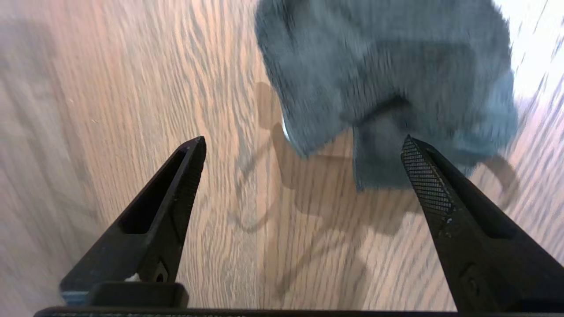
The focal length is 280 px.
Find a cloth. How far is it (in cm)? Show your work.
Location: (387, 88)
Opposite edges: (278, 95), (513, 95)
Apparent size = 513 − 278 = 235 px
Real size ≈ 12.6 cm
Distance = focal length × real size / apparent size = 280 × 12.6 / 235 = 15.0 cm
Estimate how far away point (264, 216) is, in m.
0.261
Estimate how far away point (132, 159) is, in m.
0.297
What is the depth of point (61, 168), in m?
0.360
